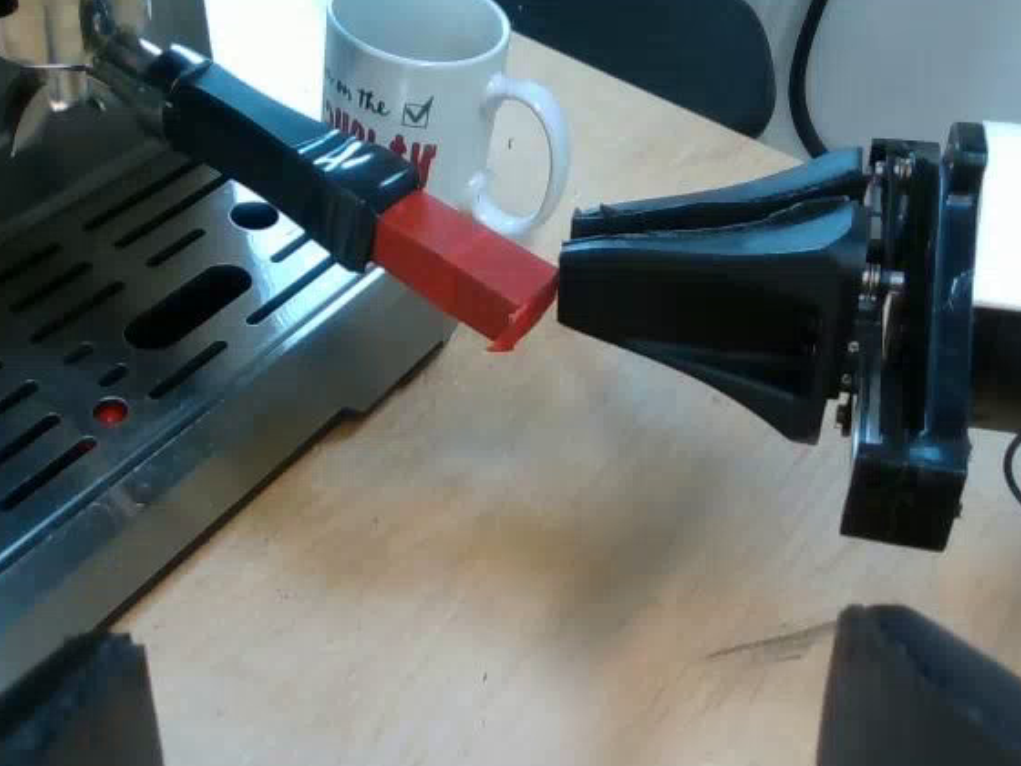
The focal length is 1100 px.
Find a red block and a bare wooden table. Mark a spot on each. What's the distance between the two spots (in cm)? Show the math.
Red block: at (460, 263), depth ≈ 27.4 cm
Bare wooden table: at (553, 593), depth ≈ 40.6 cm
Offset in the image plane ≈ 10.4 cm
Depth offset = 40.6 − 27.4 = 13.2 cm
Straight-line distance = √(offset in the image plane² + depth offset²) = √(10.4² + 13.2²) = 16.8 cm
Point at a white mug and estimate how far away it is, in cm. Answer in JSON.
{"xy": [418, 92], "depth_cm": 46.9}
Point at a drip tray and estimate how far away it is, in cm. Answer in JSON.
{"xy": [26, 445], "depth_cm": 34.8}
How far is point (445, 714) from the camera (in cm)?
36.8
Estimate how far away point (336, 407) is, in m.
0.413
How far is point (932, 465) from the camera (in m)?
0.208
